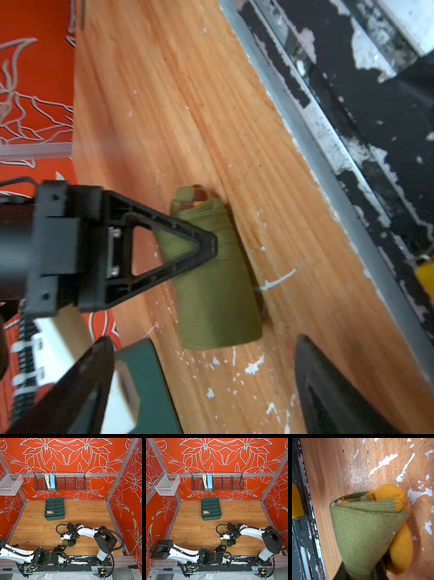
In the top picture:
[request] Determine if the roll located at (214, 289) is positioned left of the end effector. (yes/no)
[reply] No
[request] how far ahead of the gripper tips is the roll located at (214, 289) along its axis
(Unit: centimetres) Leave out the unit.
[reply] 6.0
